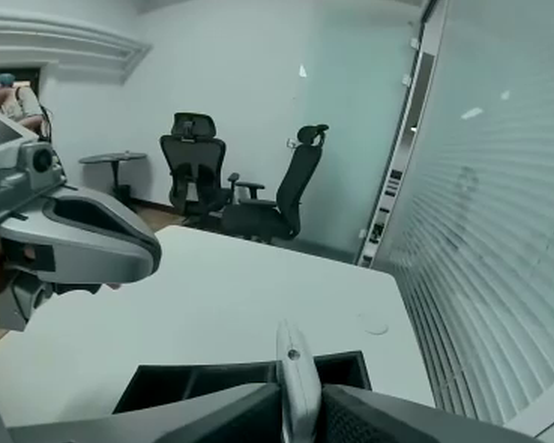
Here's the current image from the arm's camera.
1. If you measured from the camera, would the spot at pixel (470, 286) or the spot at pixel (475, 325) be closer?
the spot at pixel (475, 325)
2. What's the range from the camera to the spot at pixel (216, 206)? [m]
2.054 m
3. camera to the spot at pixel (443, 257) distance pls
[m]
0.468 m
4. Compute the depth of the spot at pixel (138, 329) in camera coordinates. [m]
0.277 m
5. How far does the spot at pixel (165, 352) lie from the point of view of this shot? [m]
0.248 m
